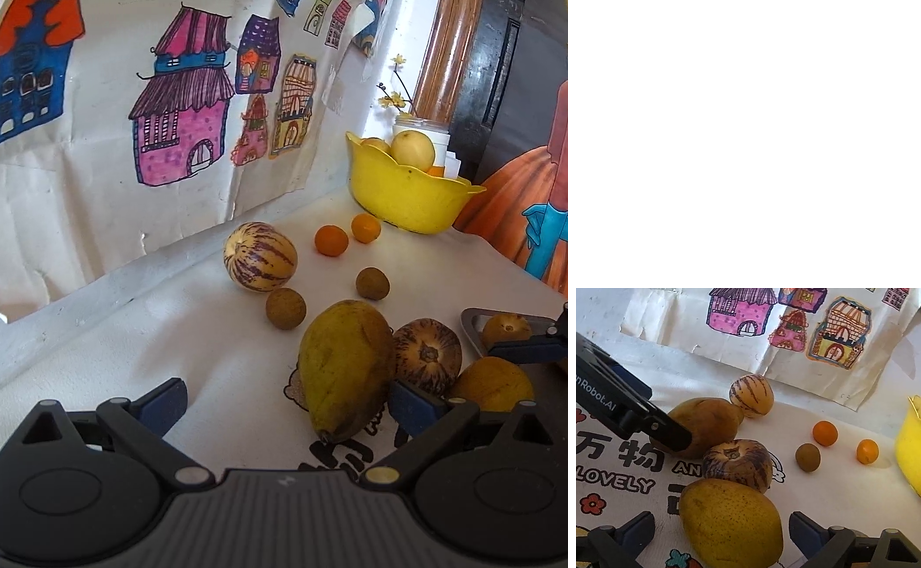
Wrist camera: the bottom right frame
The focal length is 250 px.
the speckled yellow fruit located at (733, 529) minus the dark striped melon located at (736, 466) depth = -0.062 m
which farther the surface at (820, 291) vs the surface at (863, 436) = the surface at (863, 436)
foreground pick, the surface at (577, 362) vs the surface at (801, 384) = the surface at (577, 362)
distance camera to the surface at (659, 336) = 0.276 m
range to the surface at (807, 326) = 0.300 m
